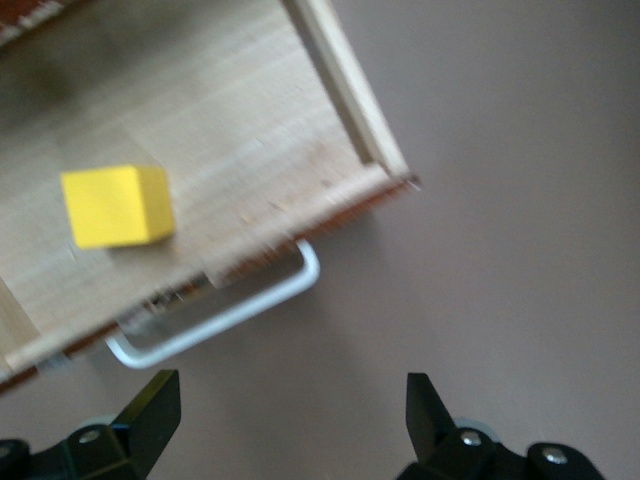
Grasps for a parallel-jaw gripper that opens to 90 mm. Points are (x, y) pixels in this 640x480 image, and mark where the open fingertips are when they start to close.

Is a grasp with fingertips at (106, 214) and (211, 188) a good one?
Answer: No

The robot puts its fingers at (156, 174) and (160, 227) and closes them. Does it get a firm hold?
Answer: No

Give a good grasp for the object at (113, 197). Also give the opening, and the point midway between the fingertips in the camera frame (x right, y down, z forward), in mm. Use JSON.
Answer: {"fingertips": [[112, 157], [138, 250]], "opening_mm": 70, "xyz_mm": [-145, -27, 282]}

